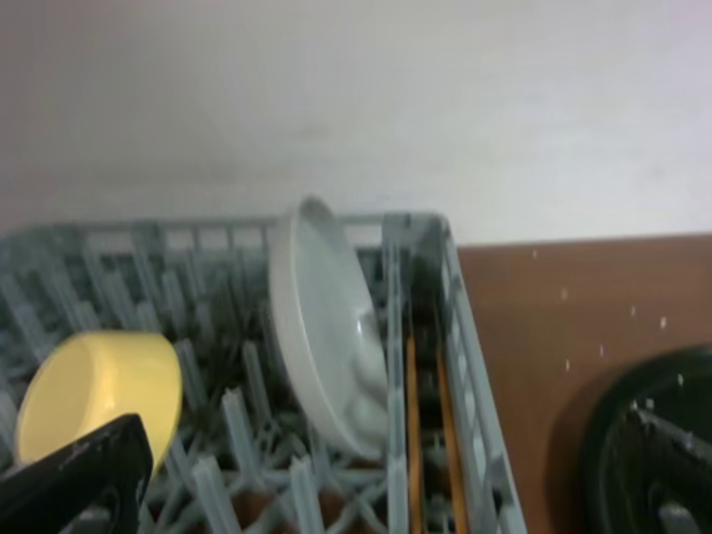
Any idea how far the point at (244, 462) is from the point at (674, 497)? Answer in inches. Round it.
~12 inches
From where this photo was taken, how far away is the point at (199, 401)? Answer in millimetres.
~412 millimetres
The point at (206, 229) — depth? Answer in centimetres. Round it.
~57 centimetres
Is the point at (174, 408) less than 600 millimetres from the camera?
Yes
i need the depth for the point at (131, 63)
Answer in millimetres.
~570 millimetres
